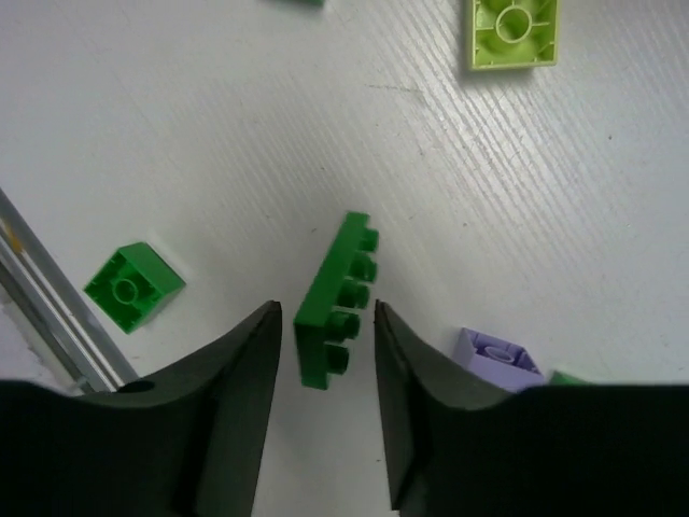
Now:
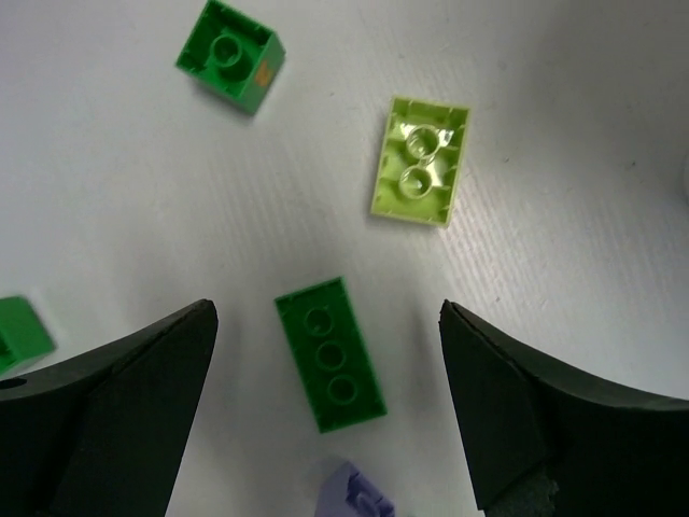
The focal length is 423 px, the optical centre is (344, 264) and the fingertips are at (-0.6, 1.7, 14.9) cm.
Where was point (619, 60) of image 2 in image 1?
out of view
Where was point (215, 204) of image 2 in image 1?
[304, 110]
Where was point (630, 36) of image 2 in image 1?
out of view
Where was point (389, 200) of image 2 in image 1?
[485, 55]
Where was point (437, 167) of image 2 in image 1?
[529, 7]
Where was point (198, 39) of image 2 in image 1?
out of view
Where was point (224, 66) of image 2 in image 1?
out of view
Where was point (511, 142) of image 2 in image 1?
out of view
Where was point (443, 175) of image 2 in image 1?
[536, 13]
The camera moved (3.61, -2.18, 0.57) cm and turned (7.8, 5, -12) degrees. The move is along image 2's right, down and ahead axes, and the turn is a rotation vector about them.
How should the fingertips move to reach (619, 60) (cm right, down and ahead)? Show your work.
Same point in image 1: out of view, so can't triangulate
Depth ≈ 17.7 cm
Right of the camera ≈ 11.7 cm
Down from the camera ≈ -8.7 cm
From the fingertips = (right, down, depth) - fingertips = (11.7, -8.7, 17.7) - (-0.6, 1.7, 14.9) = (12.3, -10.4, 2.8) cm
Between the fingers? no
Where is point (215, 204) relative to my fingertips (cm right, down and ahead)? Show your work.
Same point in image 1: (304, 110)
Lens distortion: small
With the camera's turn undone = (304, 110) rotated by (-7.8, -5, 12) degrees = (295, 163)
Shift in x = 295 - 215 = 80 px
Pixels from centre = 295 - 344 = -49 px
Depth = (focal length × move right - pixels from centre × move ahead) / shift = (423 × 3.61 - (-49) × 0.57) / 80 = (1527.03 - (-27.93)) / 80 = 1554.96 / 80 = 19.4 cm
Right of the camera = (x - centre x) × depth / focal length = (215 - 344) × 19.4 / 423 = -5.9 cm
Down from the camera = (y - centre y) × depth / focal length = (204 - 264) × 19.4 / 423 = -2.8 cm
From the fingertips = (right, down, depth) - fingertips = (-5.9, -2.8, 19.4) - (-0.6, 1.7, 14.9) = (-5.3, -4.5, 4.5) cm
Between the fingers? no
